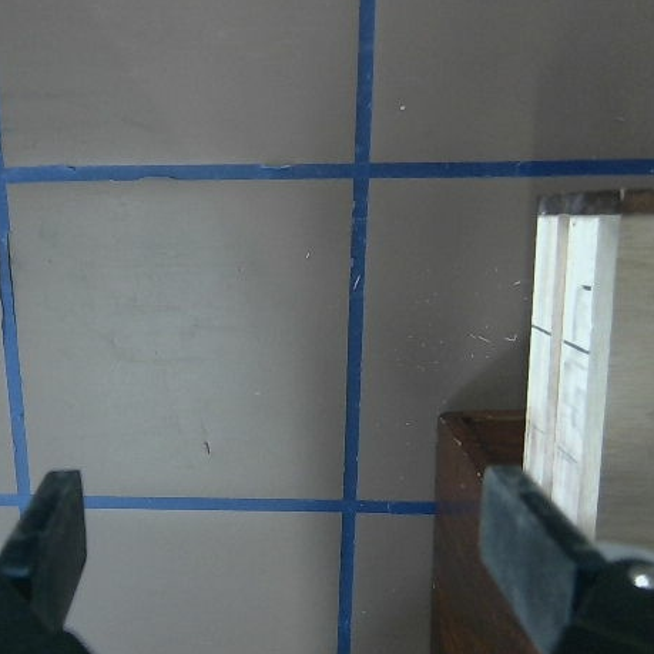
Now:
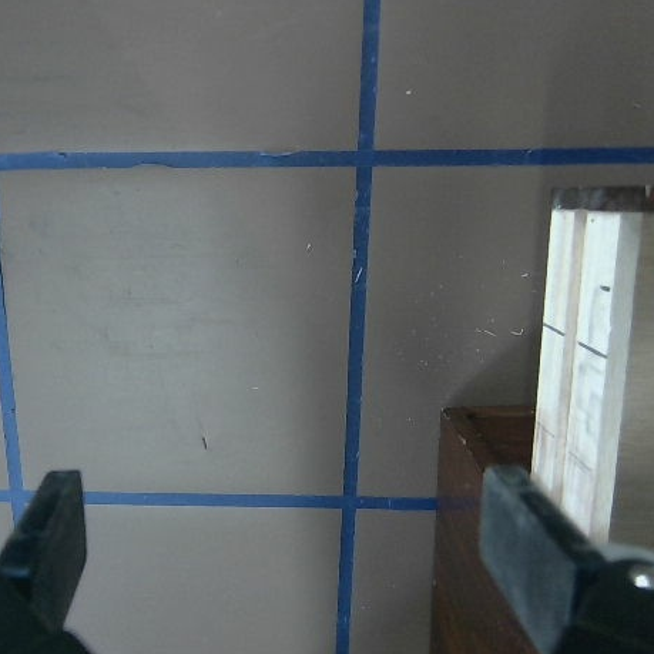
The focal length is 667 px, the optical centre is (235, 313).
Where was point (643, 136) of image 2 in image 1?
[628, 148]
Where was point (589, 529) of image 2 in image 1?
[577, 521]
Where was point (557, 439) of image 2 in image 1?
[547, 435]
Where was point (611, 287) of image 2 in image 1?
[592, 286]
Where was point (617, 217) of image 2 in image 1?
[596, 219]
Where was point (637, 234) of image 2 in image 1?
[615, 235]
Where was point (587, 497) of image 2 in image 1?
[574, 489]
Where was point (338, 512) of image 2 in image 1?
[338, 516]
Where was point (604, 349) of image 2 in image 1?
[587, 346]
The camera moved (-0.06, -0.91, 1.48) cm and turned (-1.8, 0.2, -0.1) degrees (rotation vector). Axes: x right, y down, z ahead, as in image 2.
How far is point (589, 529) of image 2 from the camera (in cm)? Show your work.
Same point in image 1: (577, 521)
Lens distortion: small
With the camera's turn undone = (577, 521) rotated by (1.8, -0.2, 0.1) degrees = (571, 498)
Parallax in y = 498 - 529 = -31 px
Pixels from centre = 498 - 313 = 185 px
Depth = (focal length * move down - pixels from centre * move ahead) / parallax = (667 * (-0.91) - 185 * 1.48) / (-31) = (-606.97 - 273.8) / (-31) = -880.77 / (-31) = 28.4 cm
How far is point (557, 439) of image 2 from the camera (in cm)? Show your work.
Same point in image 1: (547, 435)
Lens distortion: small
With the camera's turn undone = (547, 435) rotated by (1.8, -0.2, 0.1) degrees = (542, 414)
Parallax in y = 414 - 439 = -25 px
Pixels from centre = 414 - 313 = 101 px
Depth = (focal length * move down - pixels from centre * move ahead) / parallax = (667 * (-0.91) - 101 * 1.48) / (-25) = (-606.97 - 149.48) / (-25) = -756.45 / (-25) = 30.3 cm
